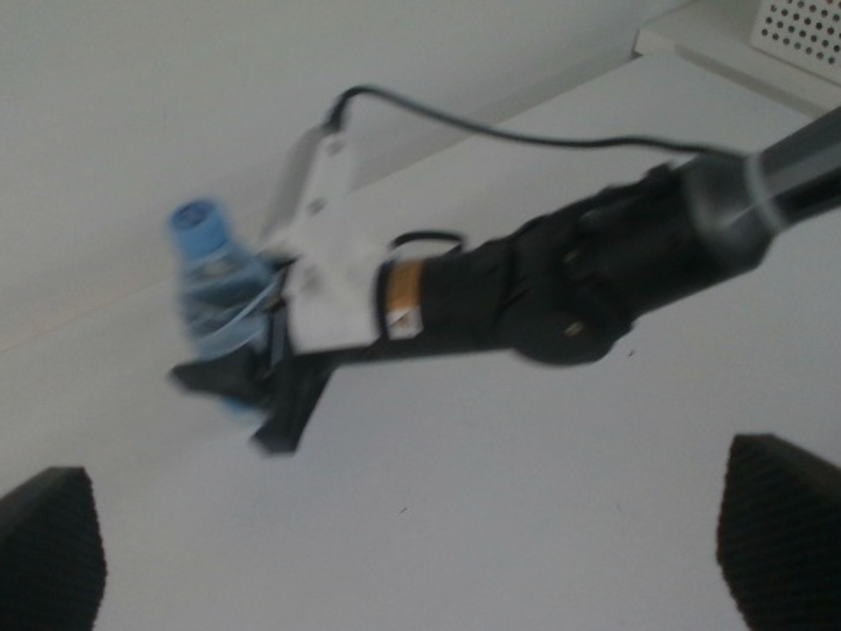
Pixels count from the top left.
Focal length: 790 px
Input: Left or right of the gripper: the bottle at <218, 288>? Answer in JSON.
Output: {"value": "left"}
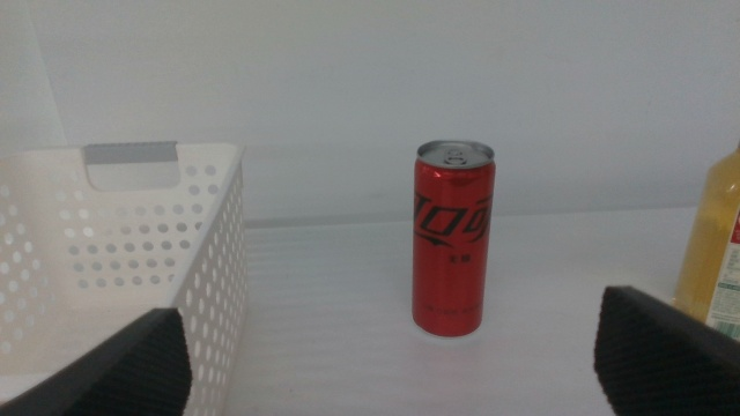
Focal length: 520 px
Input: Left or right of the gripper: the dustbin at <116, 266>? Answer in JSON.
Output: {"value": "left"}
